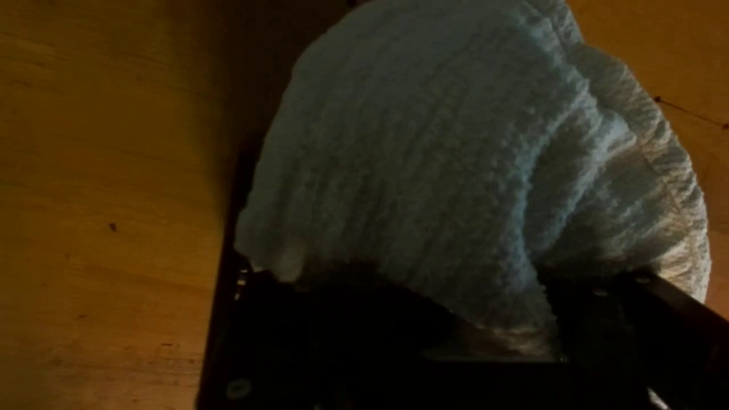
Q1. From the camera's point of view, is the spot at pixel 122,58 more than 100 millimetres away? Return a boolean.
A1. True

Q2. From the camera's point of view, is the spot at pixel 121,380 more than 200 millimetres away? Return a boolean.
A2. True

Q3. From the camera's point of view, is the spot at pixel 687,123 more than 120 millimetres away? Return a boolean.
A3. True

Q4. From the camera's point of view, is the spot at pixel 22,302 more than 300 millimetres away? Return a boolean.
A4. False

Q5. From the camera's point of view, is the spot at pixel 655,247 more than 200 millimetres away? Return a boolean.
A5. False

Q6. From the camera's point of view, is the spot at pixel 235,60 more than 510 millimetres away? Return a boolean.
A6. False

